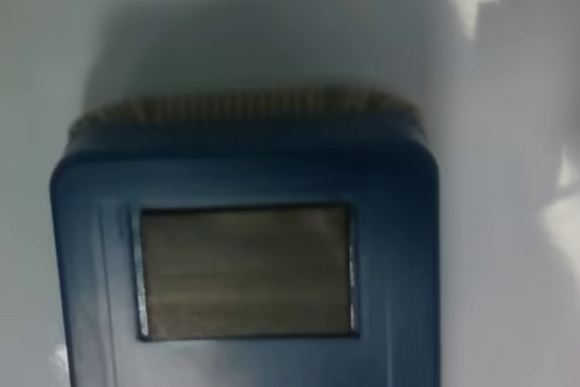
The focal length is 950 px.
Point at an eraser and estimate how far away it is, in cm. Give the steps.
Position in the image: (250, 290)
Edge pixels: (64, 306), (437, 302)
Span in the image = sqrt((437 - 64)^2 + (306 - 302)^2) = 373 px
Real span ≈ 5.5 cm
Distance from the camera = focal length * real span / span in the image = 950 * 5.5 / 373 = 14.0 cm
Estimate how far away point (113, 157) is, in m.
0.137
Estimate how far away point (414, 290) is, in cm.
13.8
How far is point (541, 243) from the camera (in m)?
0.161
